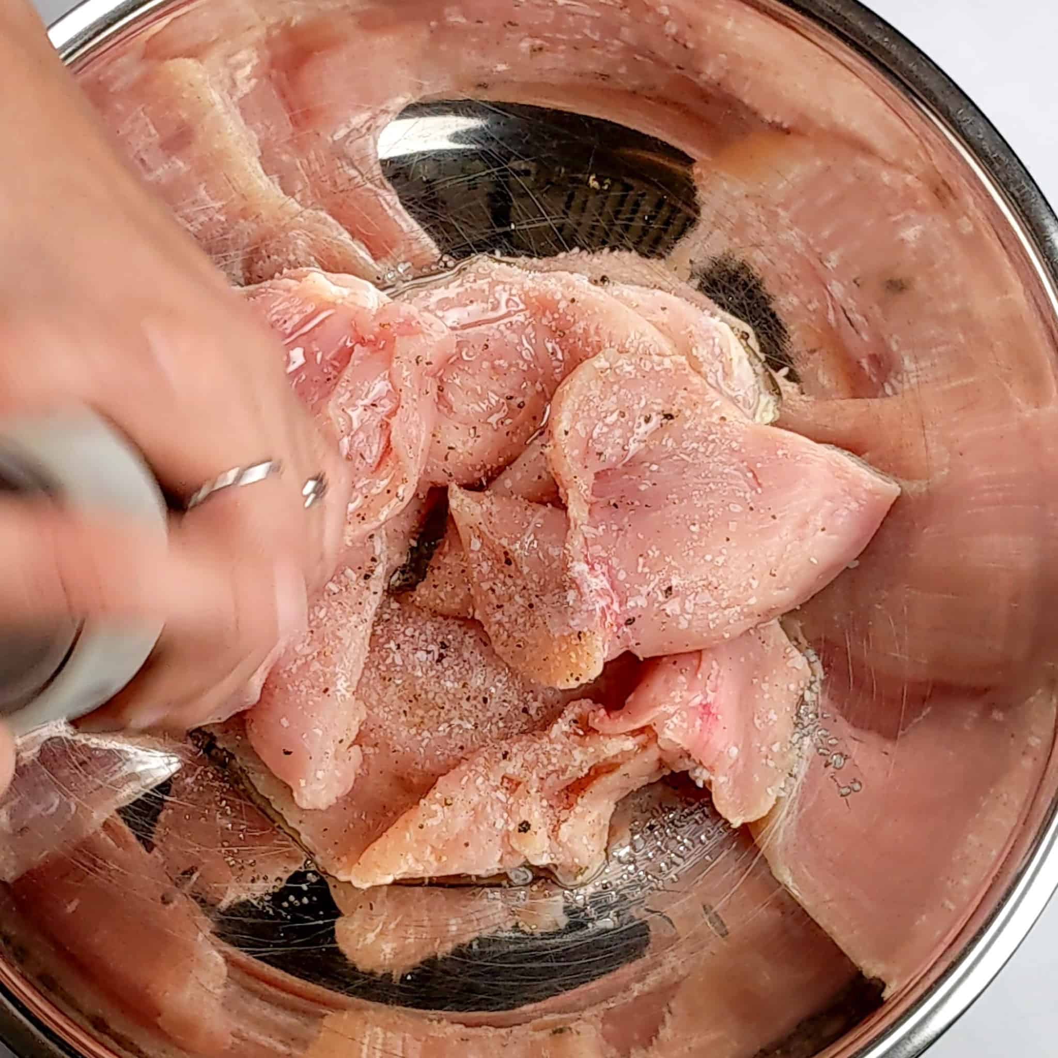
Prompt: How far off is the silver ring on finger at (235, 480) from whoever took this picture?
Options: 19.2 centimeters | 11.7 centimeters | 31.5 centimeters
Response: 31.5 centimeters

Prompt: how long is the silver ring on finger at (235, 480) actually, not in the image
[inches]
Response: 0.8 inches

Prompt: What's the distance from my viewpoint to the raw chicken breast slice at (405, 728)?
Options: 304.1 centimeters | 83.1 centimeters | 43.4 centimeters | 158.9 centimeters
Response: 43.4 centimeters

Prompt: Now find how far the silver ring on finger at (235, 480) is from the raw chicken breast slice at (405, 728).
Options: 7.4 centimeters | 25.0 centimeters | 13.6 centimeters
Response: 13.6 centimeters

